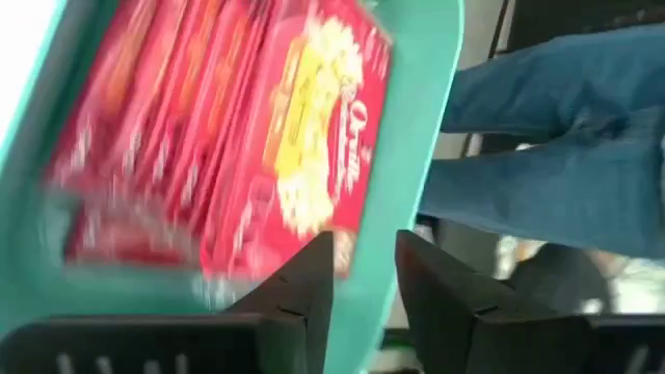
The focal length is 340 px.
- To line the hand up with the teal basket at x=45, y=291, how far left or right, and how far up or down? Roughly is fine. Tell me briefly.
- Correction is 17 cm to the left and 6 cm down.
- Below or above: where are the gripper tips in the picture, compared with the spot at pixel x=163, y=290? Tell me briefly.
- The gripper tips appear above the spot at pixel x=163, y=290 in the picture.
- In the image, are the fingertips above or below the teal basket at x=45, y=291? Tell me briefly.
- The fingertips appear above the teal basket at x=45, y=291 in the image.
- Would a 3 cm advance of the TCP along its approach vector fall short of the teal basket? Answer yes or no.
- yes
